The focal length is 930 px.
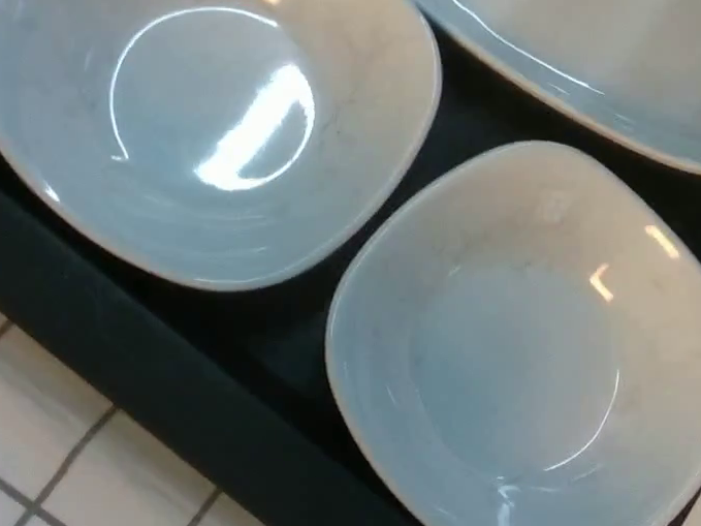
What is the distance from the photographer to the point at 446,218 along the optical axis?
29.9 centimetres

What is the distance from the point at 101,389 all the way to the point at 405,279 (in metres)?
0.095

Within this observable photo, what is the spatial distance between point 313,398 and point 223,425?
3.7 cm

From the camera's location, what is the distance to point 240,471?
0.871 feet

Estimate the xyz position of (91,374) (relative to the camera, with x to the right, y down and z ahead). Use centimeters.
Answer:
(-7.1, 3.1, 26.6)

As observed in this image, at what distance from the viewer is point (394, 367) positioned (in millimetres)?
294

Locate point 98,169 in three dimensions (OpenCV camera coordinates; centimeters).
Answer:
(-7.5, -2.8, 29.1)

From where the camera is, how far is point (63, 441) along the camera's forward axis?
0.930 feet

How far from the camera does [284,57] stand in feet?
1.043

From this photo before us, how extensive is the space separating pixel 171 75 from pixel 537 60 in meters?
0.127

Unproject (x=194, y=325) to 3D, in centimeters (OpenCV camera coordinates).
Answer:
(-4.6, 1.9, 28.7)

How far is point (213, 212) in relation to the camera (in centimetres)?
29.8

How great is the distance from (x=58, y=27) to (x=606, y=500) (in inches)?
8.72

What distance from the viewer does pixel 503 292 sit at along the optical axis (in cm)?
31.1

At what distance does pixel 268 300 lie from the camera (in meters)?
0.300

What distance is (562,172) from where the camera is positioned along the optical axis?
0.990 ft

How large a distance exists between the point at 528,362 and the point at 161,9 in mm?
166

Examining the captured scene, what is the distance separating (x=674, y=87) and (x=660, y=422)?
0.127 m
